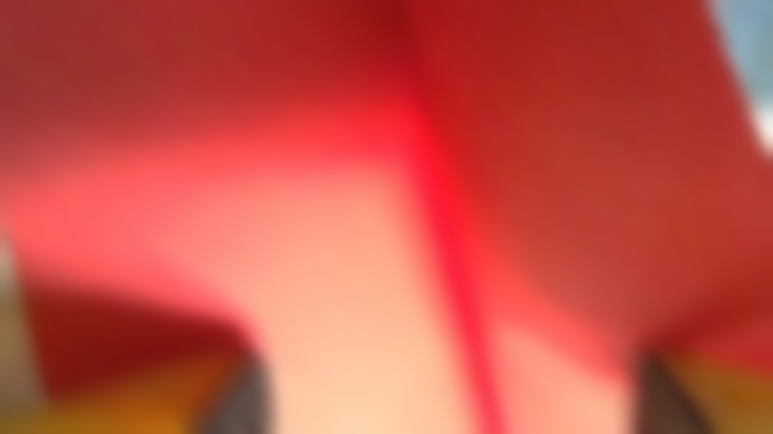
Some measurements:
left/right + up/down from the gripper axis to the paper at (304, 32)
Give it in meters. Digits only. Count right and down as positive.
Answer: [-0.013, -0.047]
